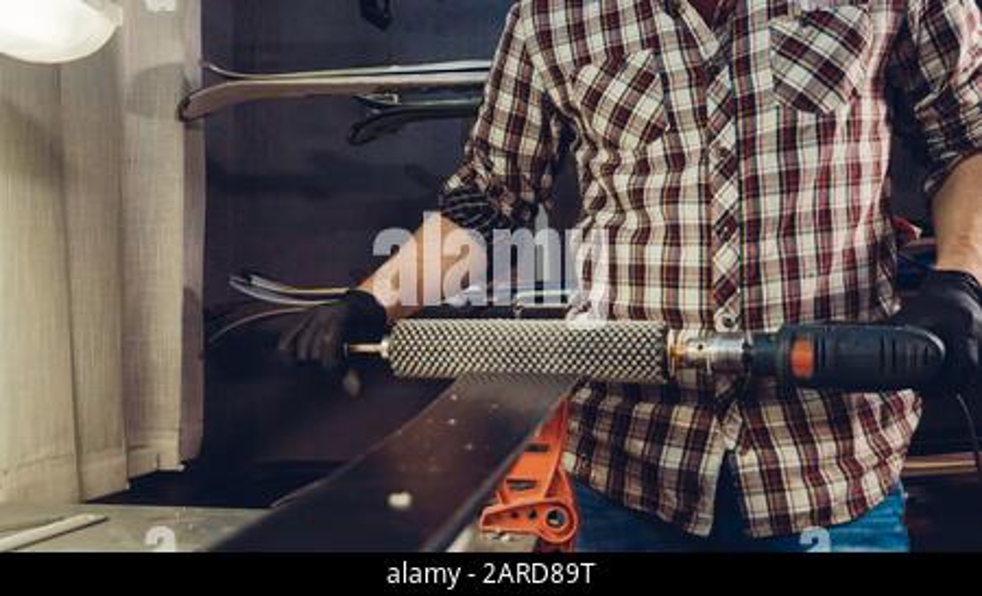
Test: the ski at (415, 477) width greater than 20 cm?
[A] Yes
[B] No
B
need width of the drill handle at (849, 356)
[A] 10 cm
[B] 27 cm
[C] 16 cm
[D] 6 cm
D
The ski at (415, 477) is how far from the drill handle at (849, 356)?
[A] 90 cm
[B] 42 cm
B
